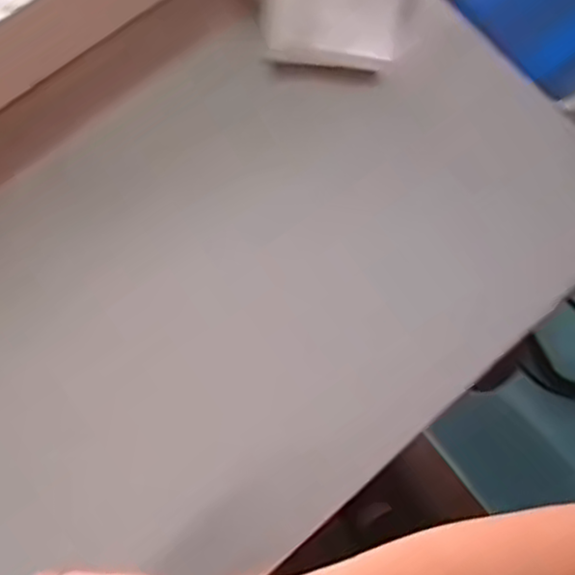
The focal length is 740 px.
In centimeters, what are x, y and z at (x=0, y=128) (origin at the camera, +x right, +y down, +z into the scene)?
(-22.2, -12.2, 56.0)

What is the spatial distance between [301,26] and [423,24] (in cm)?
10.5

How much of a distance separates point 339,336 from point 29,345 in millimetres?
245

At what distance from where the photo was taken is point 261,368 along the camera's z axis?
23.27 inches

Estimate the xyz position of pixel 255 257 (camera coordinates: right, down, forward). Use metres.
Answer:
(-0.027, -0.023, 0.585)

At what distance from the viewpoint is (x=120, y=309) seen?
1.943 ft

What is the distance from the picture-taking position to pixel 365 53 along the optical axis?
25.17 inches

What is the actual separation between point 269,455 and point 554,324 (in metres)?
1.068

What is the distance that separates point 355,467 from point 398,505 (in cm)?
69.9

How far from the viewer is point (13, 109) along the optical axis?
1.839ft

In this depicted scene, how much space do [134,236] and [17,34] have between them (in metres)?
0.170

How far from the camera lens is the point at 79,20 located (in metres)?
0.544

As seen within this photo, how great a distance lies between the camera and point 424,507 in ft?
4.035

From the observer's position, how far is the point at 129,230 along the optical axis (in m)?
0.590

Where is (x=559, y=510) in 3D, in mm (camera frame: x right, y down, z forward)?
(136, 114, 385)

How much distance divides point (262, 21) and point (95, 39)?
14.5 cm

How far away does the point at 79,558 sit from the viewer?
20.83 inches

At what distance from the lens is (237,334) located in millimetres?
594
